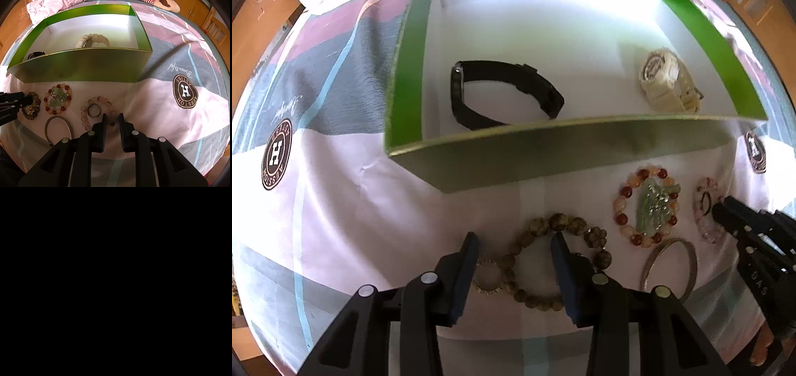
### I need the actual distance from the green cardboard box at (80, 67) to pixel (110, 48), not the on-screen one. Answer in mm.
51 millimeters

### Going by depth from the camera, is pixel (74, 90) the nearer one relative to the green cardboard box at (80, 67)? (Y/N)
N

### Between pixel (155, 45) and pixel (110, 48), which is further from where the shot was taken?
pixel (155, 45)

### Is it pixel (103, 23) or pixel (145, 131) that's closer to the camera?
pixel (145, 131)

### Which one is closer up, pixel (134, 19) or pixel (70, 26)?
pixel (134, 19)

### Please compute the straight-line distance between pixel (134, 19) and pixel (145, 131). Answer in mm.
206 millimeters

